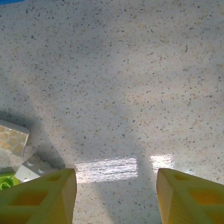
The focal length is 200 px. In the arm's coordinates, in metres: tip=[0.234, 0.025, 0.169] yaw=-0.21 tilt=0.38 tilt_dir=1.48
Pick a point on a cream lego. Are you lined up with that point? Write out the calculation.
Cream lego: at (1, 136)
Spot straight below the gripper: (121, 121)
Error right in the image ≈ -0.147 m
Error up in the image ≈ -0.016 m
Image right, in the arm's axes = (cos(yaw), sin(yaw)) = (cos(-0.21), sin(-0.21)) = (0.978, -0.208)
Image up, in the arm's axes = (-sin(yaw), cos(yaw)) = (0.208, 0.978)
Move = error right · image right + error up · image up = -0.147 · (0.978, -0.208) + (-0.016) · (0.208, 0.978) = (-0.147, 0.015) m
Goal = tip + move = (0.234, 0.025) + (-0.147, 0.015) = (0.087, 0.040) m
Distance to move = √((-0.147)² + 0.015²) = 0.148 m
Lined up (within 0.02 m)? 0.148 ≥ 0.02, so no
